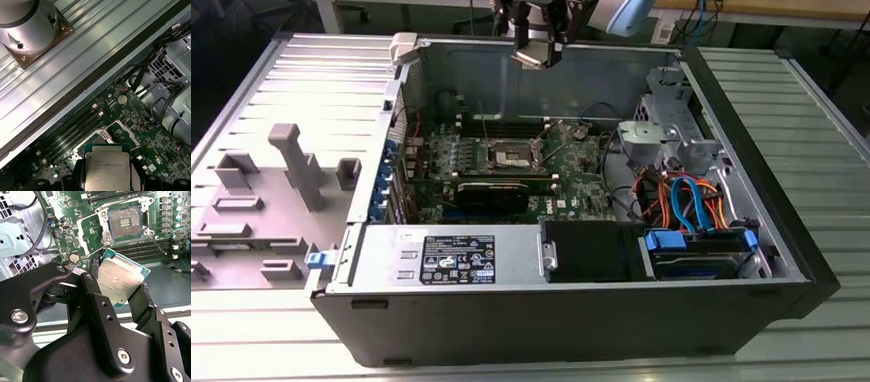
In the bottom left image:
Would the point at column 185, row 257 be farther from the viewpoint than the point at column 78, row 294?
[A] No
[B] Yes

[B] Yes

So how far is the point at column 132, row 209 from the point at column 121, row 342?
[A] 60.4 cm
[B] 26.2 cm
[C] 91.9 cm
[D] 39.8 cm

[B] 26.2 cm

does the point at column 121, row 342 sit closer to the lens than the point at column 132, row 209 does
[A] No
[B] Yes

[B] Yes

Tell me how far it is between the point at column 78, row 294 and the point at column 185, row 257.
[A] 41.8 cm
[B] 28.8 cm
[C] 60.6 cm

[B] 28.8 cm

Which lies at the greater depth: the point at column 132, row 297 or the point at column 150, row 356?
[A] the point at column 150, row 356
[B] the point at column 132, row 297

[B] the point at column 132, row 297

Find the distance between the point at column 82, row 363 and the camera.
[A] 0.9 cm
[B] 3.2 cm
[C] 6.1 cm
[D] 1.7 cm

[C] 6.1 cm

In the actual world, the point at column 82, row 363 is how far from the point at column 132, row 297?
[A] 48.9 cm
[B] 22.5 cm
[C] 10.4 cm
[D] 4.8 cm

[C] 10.4 cm

